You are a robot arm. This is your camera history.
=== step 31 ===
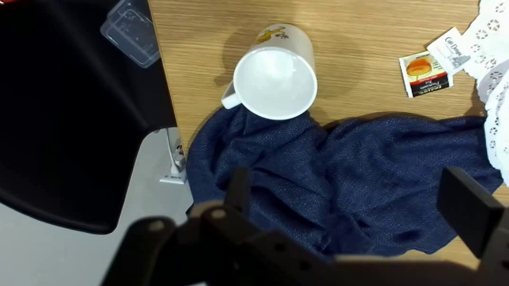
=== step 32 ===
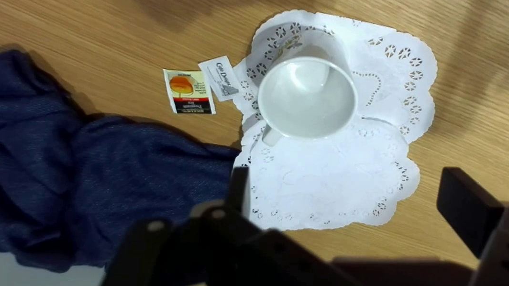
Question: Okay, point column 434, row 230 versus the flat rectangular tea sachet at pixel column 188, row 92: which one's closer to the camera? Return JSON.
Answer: {"result": "flat rectangular tea sachet at pixel column 188, row 92"}

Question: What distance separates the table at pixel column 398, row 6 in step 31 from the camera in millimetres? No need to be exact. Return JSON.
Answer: {"result_mm": 393}

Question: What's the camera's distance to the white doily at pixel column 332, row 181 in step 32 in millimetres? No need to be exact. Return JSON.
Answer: {"result_mm": 508}

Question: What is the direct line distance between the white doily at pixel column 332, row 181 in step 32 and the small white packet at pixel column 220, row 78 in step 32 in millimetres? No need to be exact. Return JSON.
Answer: {"result_mm": 221}

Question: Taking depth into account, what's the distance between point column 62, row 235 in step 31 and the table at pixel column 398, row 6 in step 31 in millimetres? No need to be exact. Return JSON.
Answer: {"result_mm": 852}

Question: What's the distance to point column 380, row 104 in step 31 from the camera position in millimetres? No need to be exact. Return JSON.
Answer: {"result_mm": 485}

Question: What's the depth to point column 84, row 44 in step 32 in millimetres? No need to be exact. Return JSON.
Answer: {"result_mm": 433}

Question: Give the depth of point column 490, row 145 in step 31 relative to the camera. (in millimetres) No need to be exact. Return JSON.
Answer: {"result_mm": 447}

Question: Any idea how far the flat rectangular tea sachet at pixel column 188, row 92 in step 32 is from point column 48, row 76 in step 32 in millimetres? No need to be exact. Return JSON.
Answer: {"result_mm": 185}

